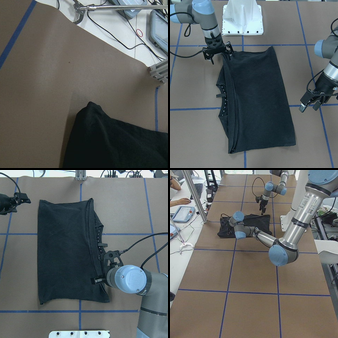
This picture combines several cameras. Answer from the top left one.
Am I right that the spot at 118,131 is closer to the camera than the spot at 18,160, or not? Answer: No.
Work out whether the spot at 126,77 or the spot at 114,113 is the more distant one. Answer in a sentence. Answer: Ranking the spot at 126,77 and the spot at 114,113 by depth, the farther comes out as the spot at 126,77.
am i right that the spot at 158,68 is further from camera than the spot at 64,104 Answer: Yes.
